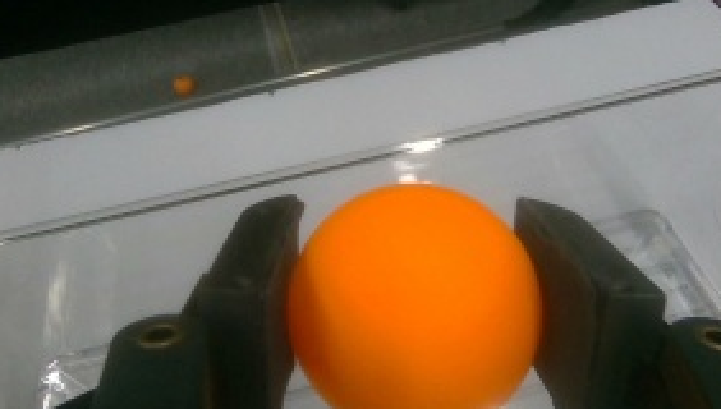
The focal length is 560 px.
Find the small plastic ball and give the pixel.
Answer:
(415, 308)

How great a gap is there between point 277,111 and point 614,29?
0.186 meters

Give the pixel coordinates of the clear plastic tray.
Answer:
(712, 139)

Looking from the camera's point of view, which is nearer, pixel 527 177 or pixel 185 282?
pixel 185 282

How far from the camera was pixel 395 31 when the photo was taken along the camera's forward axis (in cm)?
130.2

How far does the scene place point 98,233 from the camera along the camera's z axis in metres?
0.156

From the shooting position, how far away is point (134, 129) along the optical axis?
269mm

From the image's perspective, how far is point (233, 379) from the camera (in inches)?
2.83

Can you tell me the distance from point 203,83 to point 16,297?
1.105 metres

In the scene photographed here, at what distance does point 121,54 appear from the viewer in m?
1.257

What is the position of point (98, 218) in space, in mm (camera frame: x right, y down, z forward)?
(-72, 4, 151)

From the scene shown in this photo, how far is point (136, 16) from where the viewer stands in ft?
3.869

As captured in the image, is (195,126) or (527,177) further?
(195,126)

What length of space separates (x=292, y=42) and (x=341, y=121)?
107.3 centimetres

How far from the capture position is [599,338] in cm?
7.2

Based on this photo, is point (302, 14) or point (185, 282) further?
point (302, 14)

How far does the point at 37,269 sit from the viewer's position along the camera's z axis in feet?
0.541

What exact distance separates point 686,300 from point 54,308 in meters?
0.227

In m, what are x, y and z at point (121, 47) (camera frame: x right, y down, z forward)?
(-0.552, -0.363, 1.270)
